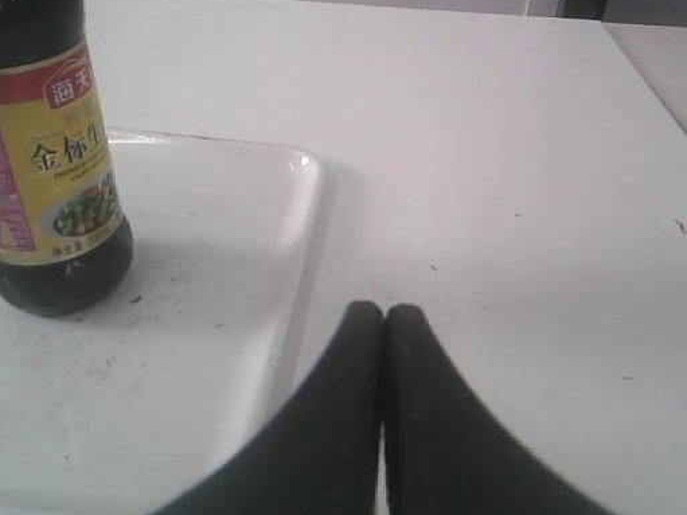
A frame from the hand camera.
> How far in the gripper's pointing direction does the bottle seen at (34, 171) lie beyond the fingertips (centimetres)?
15.9
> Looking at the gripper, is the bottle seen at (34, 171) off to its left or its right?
left
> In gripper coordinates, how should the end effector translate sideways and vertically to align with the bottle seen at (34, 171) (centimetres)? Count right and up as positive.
(-14.2, -2.2)
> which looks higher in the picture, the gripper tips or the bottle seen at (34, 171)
the bottle seen at (34, 171)
